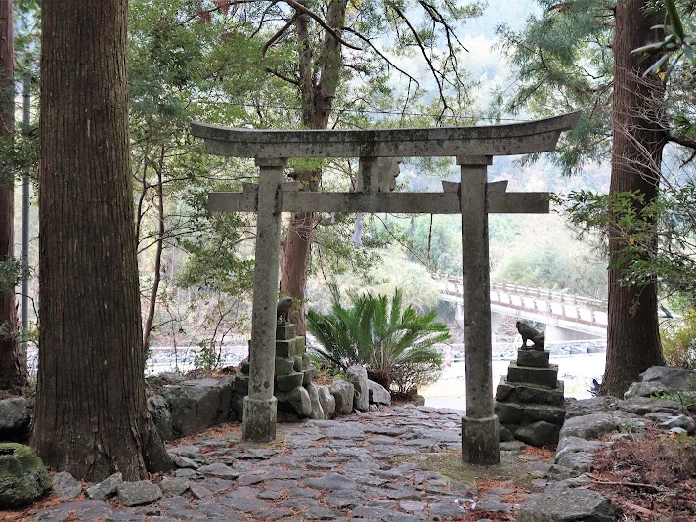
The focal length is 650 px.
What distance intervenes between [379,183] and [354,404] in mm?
3676

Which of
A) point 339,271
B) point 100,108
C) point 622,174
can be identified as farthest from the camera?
point 339,271

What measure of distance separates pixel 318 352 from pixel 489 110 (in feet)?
16.6

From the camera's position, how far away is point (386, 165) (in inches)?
233

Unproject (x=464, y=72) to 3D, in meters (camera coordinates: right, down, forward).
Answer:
(2.06, -3.33, 11.47)

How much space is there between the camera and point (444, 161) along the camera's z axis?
37.9 ft

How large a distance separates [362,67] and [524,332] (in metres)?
5.83

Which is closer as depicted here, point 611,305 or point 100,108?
point 100,108

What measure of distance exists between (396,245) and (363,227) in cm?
1070

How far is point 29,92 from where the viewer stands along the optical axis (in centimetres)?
614

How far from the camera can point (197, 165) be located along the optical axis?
273 inches

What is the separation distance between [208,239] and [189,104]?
60.8 inches

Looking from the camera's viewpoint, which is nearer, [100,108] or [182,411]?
[100,108]

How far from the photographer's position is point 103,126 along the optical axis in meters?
4.28

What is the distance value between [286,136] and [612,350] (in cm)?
431

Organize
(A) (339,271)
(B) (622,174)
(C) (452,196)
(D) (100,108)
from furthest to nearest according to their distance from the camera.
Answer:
(A) (339,271) > (B) (622,174) > (C) (452,196) > (D) (100,108)

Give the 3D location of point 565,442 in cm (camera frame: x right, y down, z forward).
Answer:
(145, 121, 432)

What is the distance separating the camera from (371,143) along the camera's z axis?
5771 millimetres

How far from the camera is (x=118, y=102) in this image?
173 inches

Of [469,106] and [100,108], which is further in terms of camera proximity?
[469,106]

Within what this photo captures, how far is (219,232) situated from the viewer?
23.1ft

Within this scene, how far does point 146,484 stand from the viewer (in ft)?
13.2

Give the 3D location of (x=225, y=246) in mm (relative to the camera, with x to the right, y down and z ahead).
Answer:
(-1353, -156, 7134)
